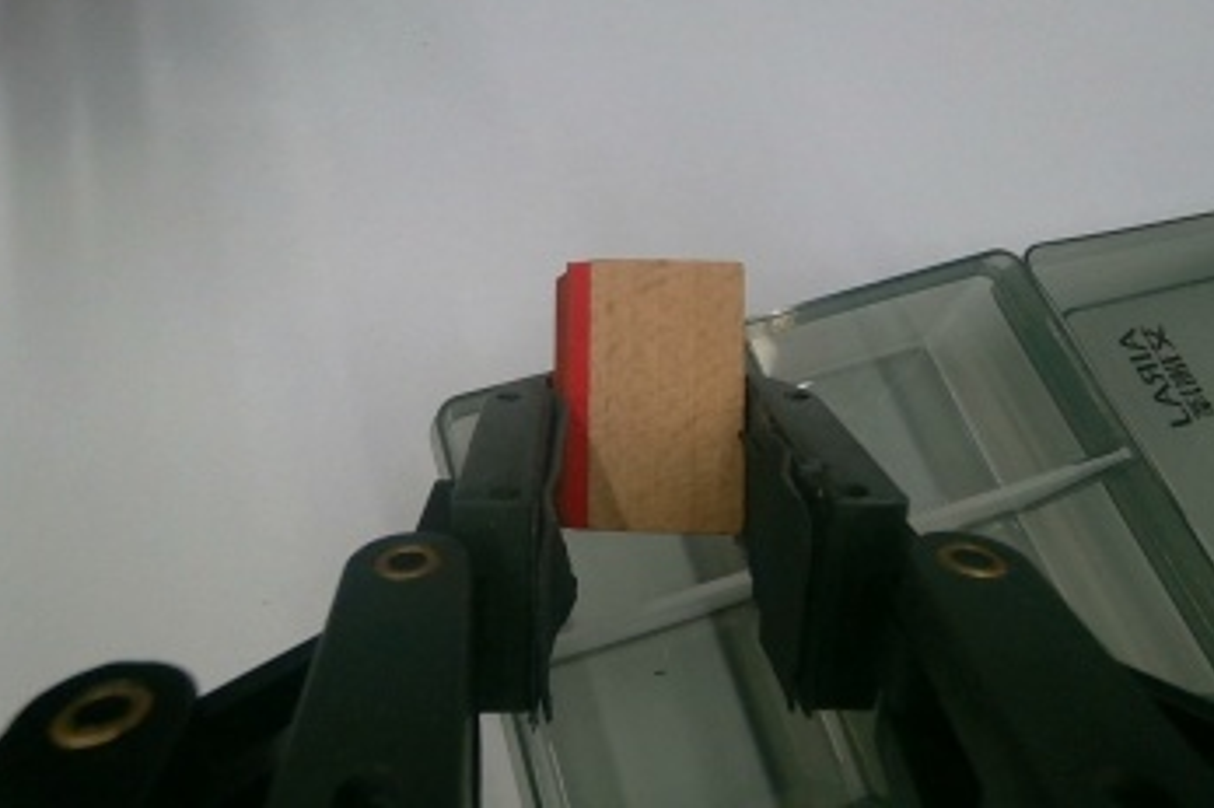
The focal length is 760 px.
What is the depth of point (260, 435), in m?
0.19
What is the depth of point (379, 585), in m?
0.06
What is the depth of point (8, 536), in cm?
17.9
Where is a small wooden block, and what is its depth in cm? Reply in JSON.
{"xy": [648, 369], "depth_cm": 8.4}
